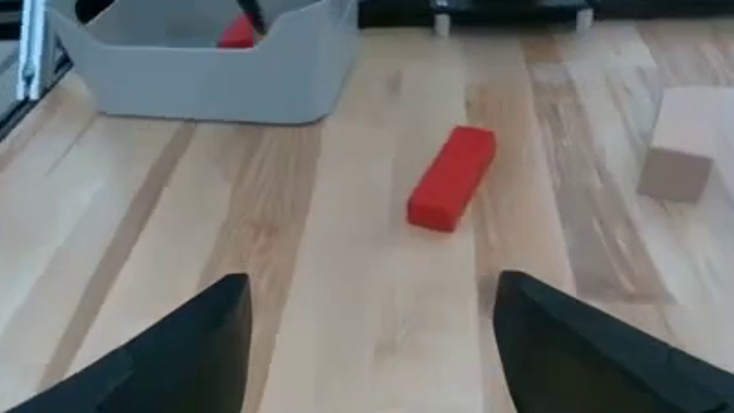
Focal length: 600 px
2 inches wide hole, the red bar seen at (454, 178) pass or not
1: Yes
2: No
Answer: 1
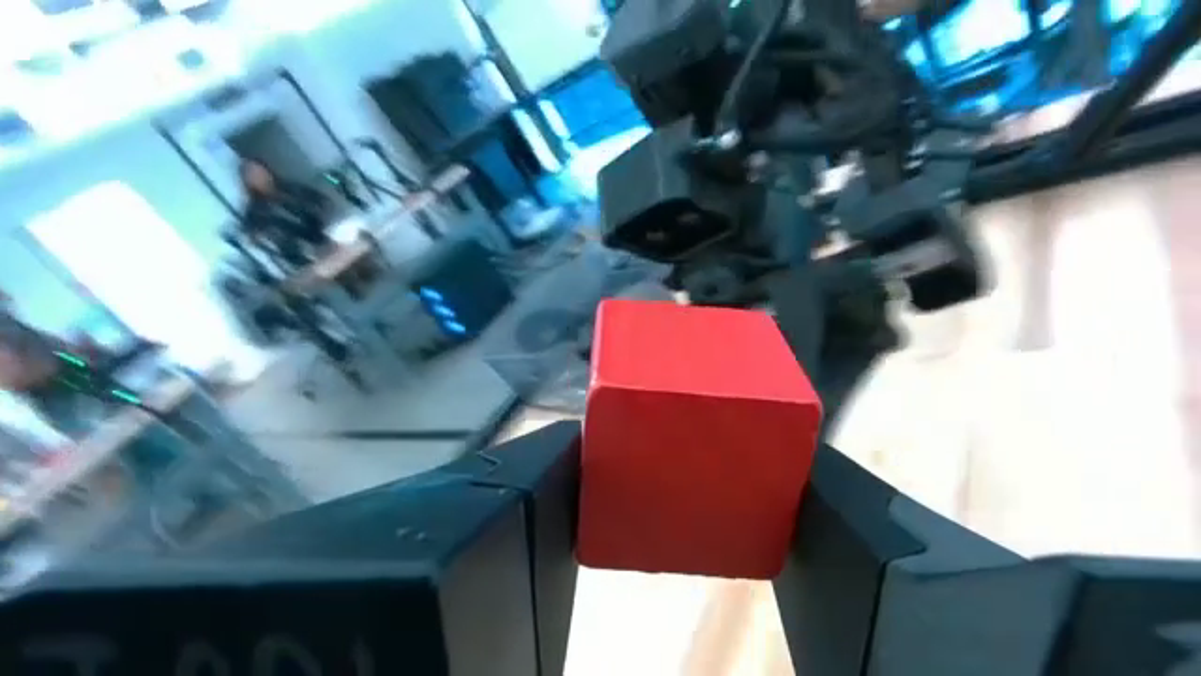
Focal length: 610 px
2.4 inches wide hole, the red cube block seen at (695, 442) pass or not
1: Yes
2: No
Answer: 1
